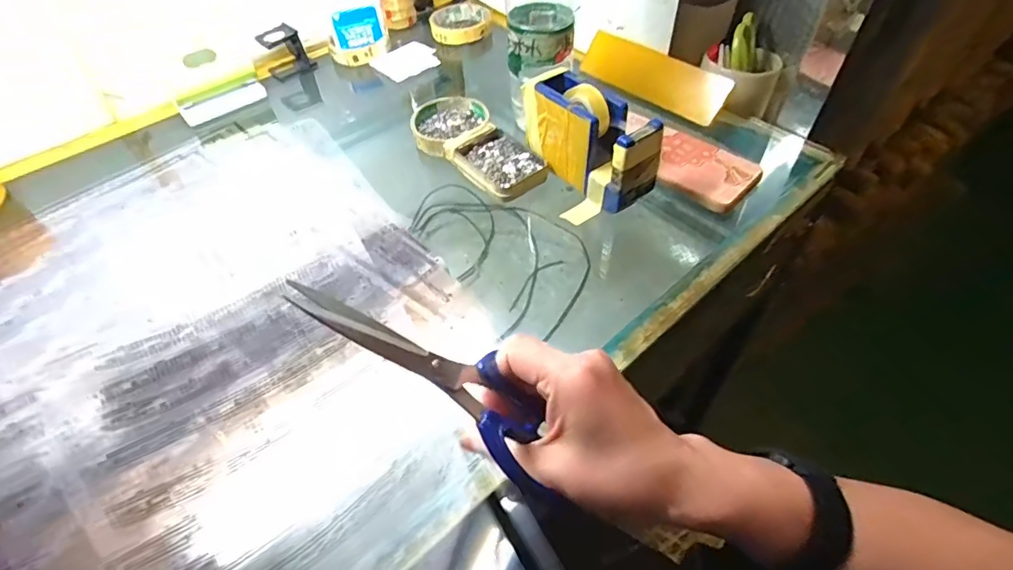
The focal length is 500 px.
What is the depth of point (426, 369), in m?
0.222
